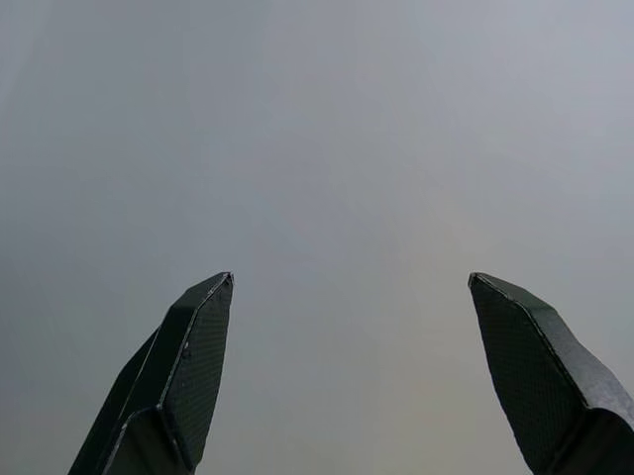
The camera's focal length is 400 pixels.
**Question:** Camera distance of pixel (572, 394)? Answer in inches. Answer in a sentence.
**Answer:** Its depth is about 3 inches.

**Question:** At what distance from the camera does pixel (547, 377) appear? Answer in inches. Answer in a sentence.
**Answer:** I'd estimate 3 inches.

**Question:** So is pixel (143, 422) further from the camera than 1.4 inches, would you say? True or false?
**Answer:** True.

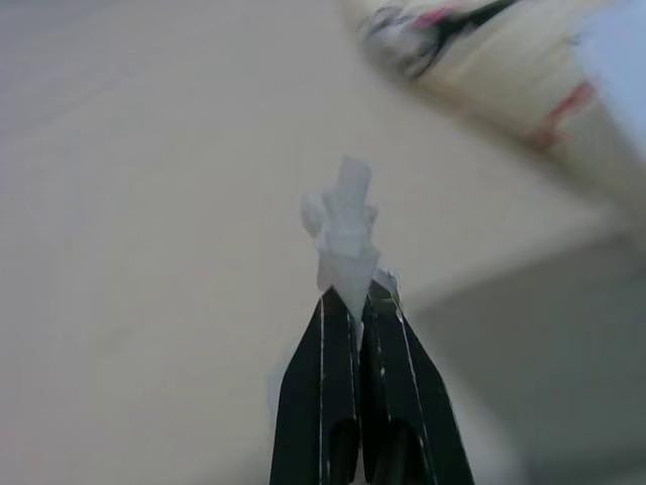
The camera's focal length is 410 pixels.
**Question:** Camera distance of pixel (375, 389)? Answer in inches. Answer in a sentence.
**Answer:** Its depth is about 3 inches.

**Question:** At what distance from the camera does pixel (326, 309) appear? Answer in inches. Answer in a sentence.
**Answer:** I'd estimate 3 inches.

**Question:** So is pixel (392, 359) further from the camera than 7 inches, would you say? True or false?
**Answer:** False.

